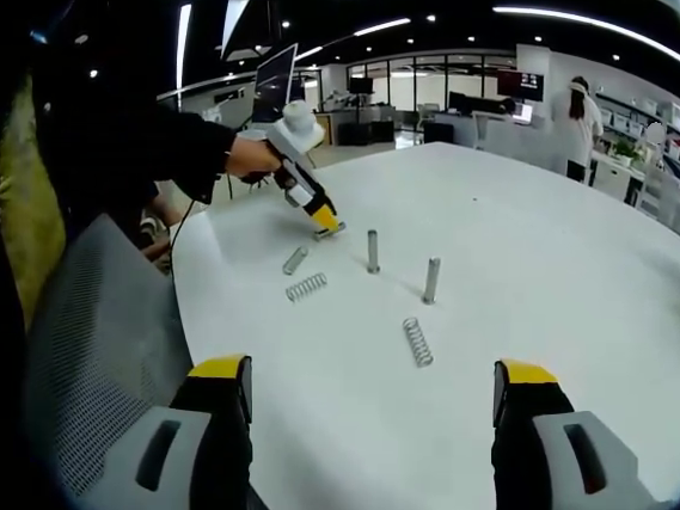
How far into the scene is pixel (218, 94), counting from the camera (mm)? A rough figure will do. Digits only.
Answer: 4808
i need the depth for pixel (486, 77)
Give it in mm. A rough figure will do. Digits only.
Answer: 4158
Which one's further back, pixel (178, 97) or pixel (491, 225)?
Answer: pixel (178, 97)
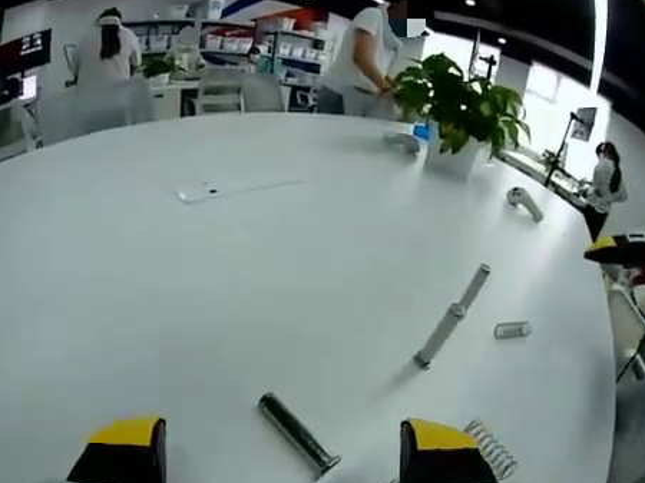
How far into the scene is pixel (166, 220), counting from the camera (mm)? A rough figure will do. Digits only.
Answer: 317
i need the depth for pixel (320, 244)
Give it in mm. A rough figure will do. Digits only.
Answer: 332
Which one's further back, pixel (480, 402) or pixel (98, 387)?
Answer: pixel (480, 402)
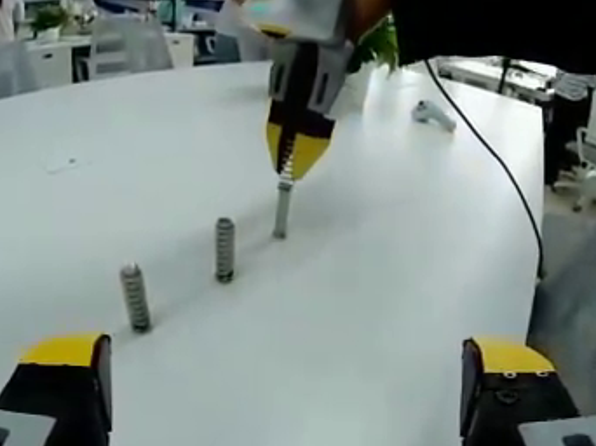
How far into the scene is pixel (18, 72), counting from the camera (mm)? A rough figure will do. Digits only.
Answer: 909
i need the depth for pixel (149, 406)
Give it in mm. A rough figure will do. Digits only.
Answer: 200
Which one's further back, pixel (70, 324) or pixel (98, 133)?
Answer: pixel (98, 133)
